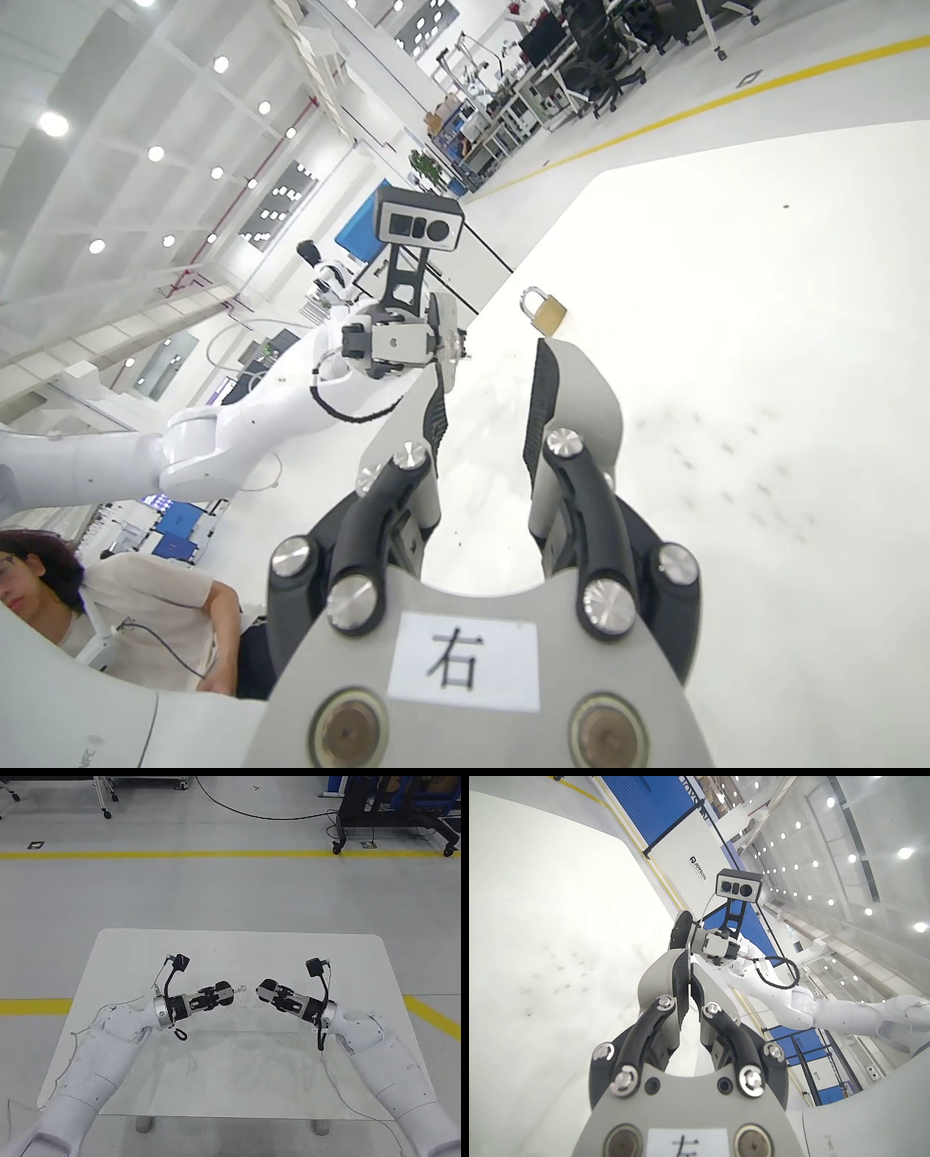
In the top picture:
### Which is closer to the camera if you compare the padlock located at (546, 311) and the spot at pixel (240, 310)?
The padlock located at (546, 311), it seems.

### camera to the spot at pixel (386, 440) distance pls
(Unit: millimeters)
The spot at pixel (386, 440) sits about 93 millimeters away.

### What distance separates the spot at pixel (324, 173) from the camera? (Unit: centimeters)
559.4 centimeters.

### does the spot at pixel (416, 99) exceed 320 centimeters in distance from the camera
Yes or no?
Yes.

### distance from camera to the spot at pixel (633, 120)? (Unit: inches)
I'd say 107.3 inches.

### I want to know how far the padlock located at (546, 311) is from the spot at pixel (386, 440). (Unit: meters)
About 0.370 meters, straight-line.

